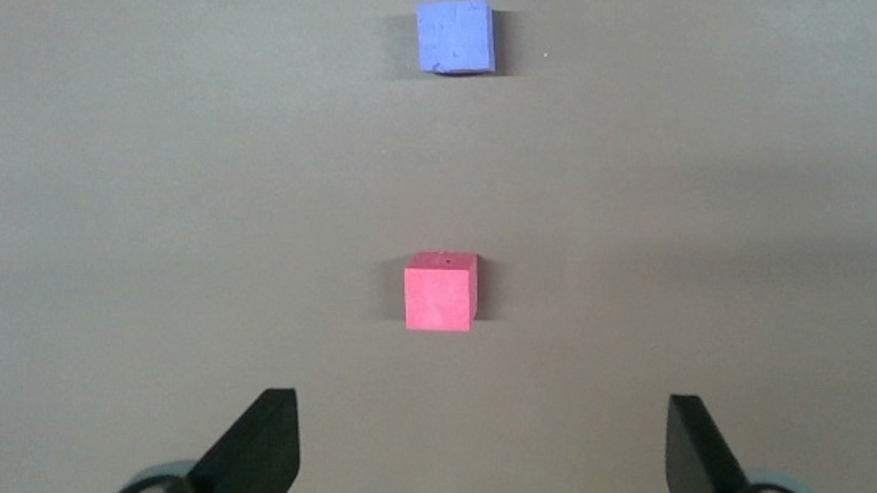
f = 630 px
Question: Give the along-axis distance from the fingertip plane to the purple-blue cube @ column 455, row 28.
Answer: about 15.5 inches

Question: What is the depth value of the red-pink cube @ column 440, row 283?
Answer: about 22.7 inches

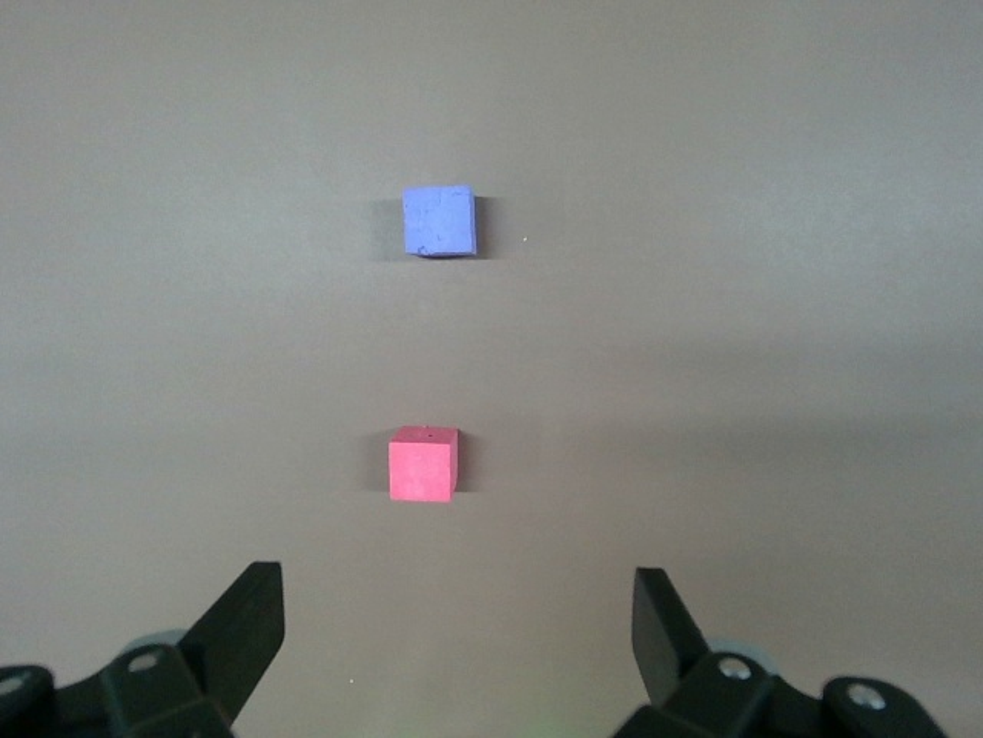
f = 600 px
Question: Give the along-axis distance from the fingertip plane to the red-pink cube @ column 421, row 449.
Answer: about 16.1 inches

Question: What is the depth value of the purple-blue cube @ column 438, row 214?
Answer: about 21.3 inches

